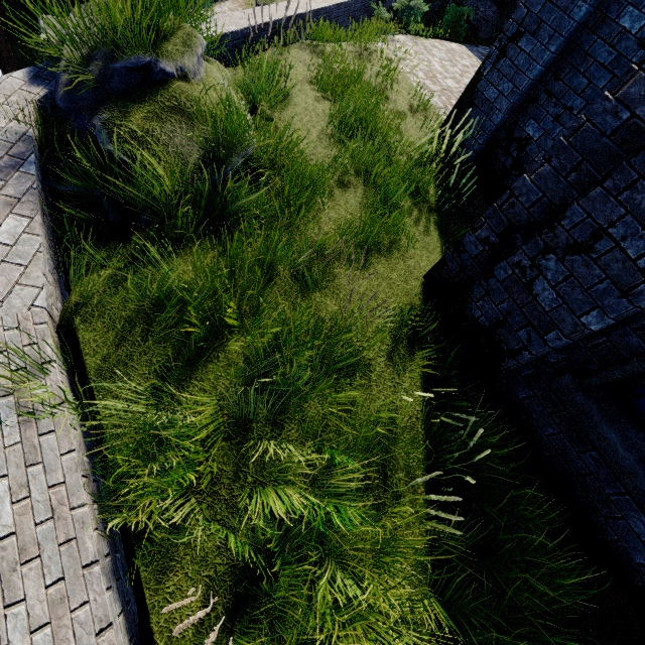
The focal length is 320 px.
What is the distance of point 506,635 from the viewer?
2.54 meters

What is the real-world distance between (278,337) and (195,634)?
224cm

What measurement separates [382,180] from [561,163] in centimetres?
259

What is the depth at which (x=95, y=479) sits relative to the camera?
105 inches

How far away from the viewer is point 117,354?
111 inches

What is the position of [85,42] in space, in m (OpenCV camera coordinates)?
(-2.55, -3.01, 3.47)

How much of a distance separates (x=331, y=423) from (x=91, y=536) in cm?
191

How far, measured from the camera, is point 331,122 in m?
5.63

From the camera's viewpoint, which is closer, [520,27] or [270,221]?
[270,221]

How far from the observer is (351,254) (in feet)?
13.4

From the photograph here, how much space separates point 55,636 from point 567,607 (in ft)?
13.2

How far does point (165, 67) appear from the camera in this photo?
3.71 metres

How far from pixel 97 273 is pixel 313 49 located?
7.28 meters

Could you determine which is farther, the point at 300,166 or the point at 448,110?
the point at 448,110

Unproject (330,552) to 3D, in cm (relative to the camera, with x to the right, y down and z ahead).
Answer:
(6, 180, 252)

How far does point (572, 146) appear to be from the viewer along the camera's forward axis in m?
2.75

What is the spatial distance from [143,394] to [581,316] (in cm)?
387

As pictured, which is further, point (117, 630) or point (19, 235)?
point (19, 235)

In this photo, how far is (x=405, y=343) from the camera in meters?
3.84

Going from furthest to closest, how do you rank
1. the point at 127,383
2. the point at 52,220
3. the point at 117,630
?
the point at 52,220 > the point at 127,383 > the point at 117,630

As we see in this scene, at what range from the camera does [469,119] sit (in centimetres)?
610

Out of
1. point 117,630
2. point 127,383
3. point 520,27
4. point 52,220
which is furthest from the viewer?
point 520,27

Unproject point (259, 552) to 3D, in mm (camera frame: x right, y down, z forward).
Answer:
(-477, 1745, 2443)
